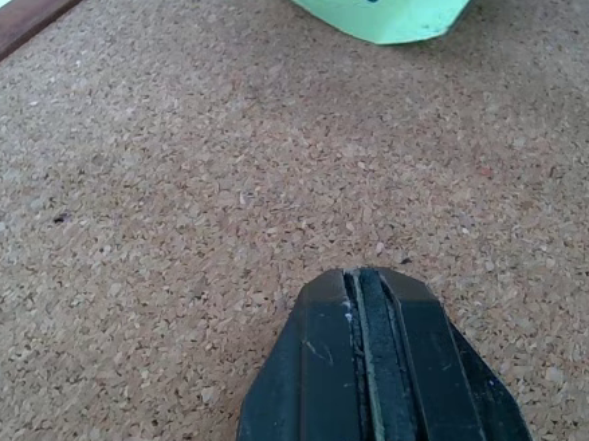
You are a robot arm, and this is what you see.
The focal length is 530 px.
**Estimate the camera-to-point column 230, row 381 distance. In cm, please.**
9.6 centimetres

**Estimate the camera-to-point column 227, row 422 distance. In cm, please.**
9.1 centimetres

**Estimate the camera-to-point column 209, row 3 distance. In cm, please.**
17.9 centimetres

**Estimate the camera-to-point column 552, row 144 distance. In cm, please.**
13.5 centimetres

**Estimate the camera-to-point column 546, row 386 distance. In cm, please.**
9.4 centimetres

